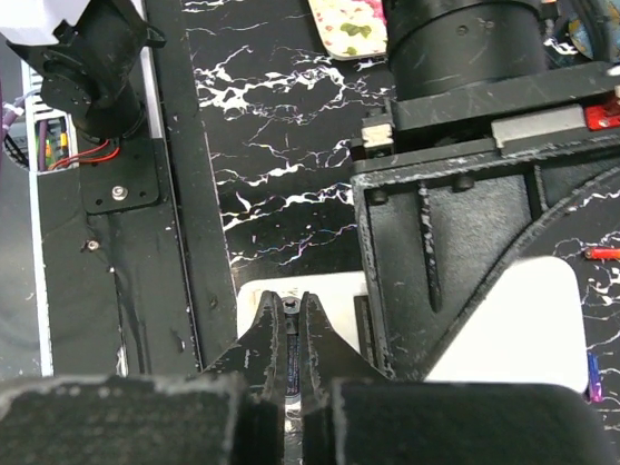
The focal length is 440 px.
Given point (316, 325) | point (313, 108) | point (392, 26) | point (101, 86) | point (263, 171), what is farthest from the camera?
point (313, 108)

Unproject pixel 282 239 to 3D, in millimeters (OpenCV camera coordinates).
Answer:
(-27, 7, 420)

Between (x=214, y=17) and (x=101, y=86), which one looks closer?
(x=101, y=86)

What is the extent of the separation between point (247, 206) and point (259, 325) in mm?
326

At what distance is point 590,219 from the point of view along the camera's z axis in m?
0.465

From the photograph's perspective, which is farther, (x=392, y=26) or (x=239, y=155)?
(x=239, y=155)

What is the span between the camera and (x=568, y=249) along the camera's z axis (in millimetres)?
451

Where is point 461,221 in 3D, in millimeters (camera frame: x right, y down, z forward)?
(54, -4, 157)

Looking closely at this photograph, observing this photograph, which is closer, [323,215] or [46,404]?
[46,404]

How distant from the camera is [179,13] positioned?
49.3 cm

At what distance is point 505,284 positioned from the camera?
0.528 feet

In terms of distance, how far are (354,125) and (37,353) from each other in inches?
14.60

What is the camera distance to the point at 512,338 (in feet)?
0.522

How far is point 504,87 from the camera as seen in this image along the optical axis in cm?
14.2

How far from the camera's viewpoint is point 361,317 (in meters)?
0.171

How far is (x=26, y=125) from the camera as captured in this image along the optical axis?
0.429m

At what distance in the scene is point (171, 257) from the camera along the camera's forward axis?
1.320ft

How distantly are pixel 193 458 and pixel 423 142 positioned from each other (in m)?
0.145

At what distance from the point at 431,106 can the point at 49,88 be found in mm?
305

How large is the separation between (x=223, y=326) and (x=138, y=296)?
0.081 metres

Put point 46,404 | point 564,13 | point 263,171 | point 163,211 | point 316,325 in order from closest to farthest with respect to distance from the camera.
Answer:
point 46,404, point 316,325, point 163,211, point 263,171, point 564,13

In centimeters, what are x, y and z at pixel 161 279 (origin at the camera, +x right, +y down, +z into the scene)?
(-13.5, 4.3, 39.4)

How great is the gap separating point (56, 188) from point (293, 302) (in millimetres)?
368
